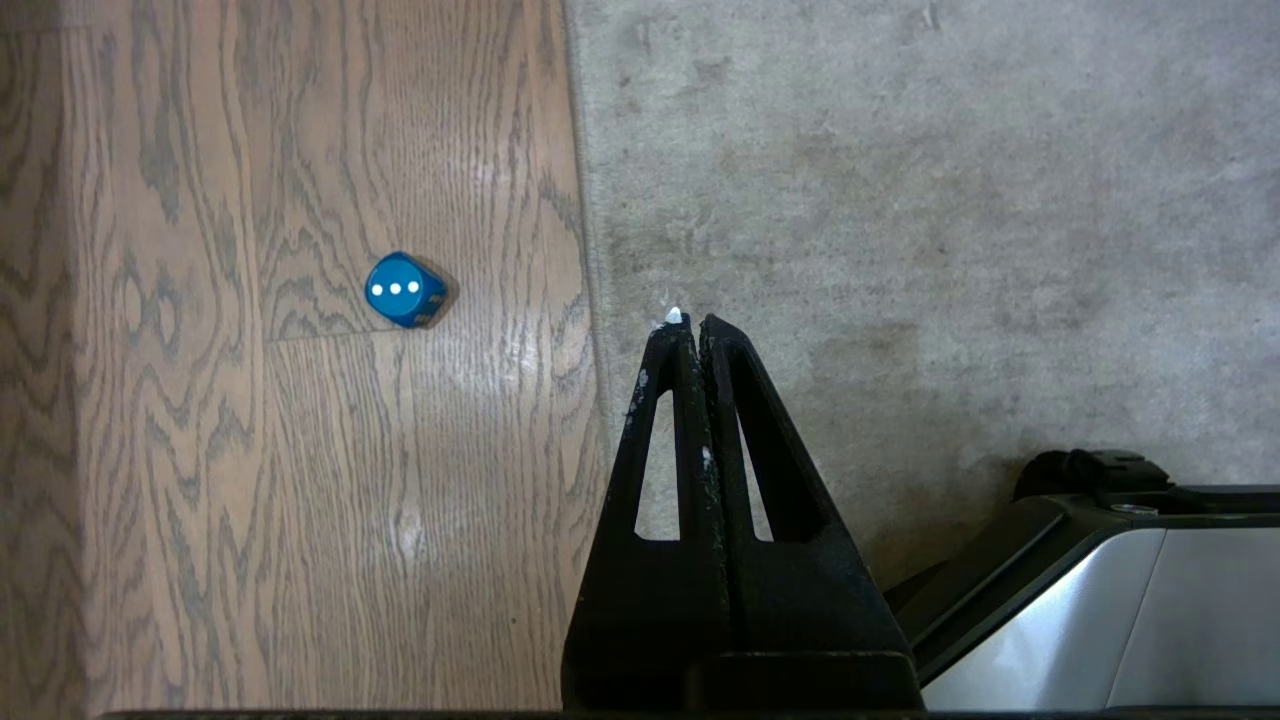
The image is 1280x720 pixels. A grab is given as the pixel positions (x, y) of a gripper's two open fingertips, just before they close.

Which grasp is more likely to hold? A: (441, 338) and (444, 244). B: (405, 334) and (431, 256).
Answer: B

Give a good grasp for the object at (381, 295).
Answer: [[383, 322], [440, 263]]

